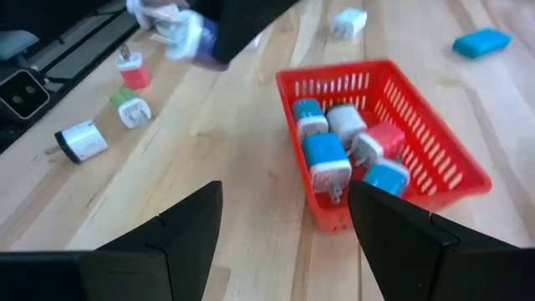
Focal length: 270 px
<question>Check whether the end effector's approach axis comes within 2 cm of the blue-and-white plug at 325,164.</question>
<answer>Nope.</answer>
<question>Estimate how much forward motion is left before the fingertips draw even with the blue-and-white plug at 325,164. Round it.</question>
<answer>Around 10 cm.</answer>
